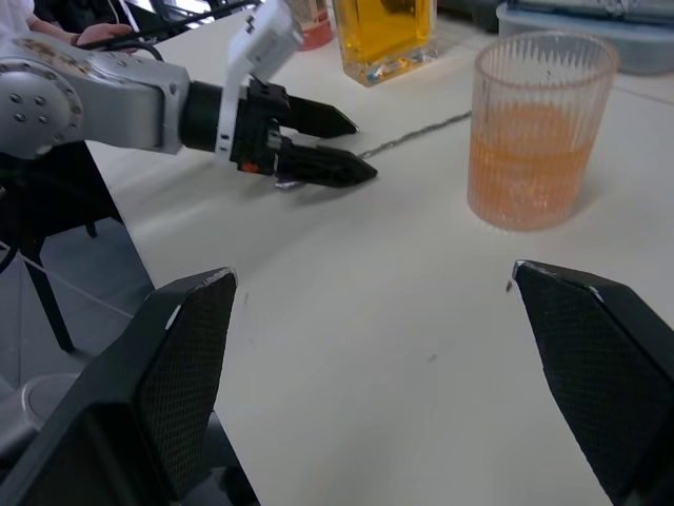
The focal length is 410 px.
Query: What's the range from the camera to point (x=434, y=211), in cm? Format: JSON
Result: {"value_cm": 27.7}
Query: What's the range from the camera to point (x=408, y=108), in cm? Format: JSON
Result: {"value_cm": 37.8}
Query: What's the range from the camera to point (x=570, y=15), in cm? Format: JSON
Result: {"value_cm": 37.4}
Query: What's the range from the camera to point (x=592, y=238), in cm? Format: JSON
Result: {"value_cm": 24.0}
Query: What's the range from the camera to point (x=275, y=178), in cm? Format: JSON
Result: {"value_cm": 33.1}
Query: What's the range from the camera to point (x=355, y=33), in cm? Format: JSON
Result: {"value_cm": 39.1}
